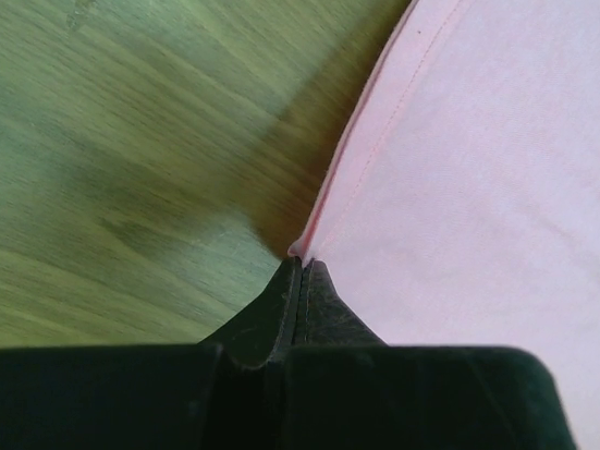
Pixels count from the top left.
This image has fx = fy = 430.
As the crow flies, the surface at (195, 180) to the surface at (371, 26) is 9.3 cm.
The range from the camera to the surface at (195, 180) is 16.6 cm.
The segment joining the surface at (418, 124) and the surface at (171, 41) has a length of 10.1 cm.
Between the surface at (171, 41) and the surface at (418, 124), the nearer to the camera turns out to be the surface at (171, 41).
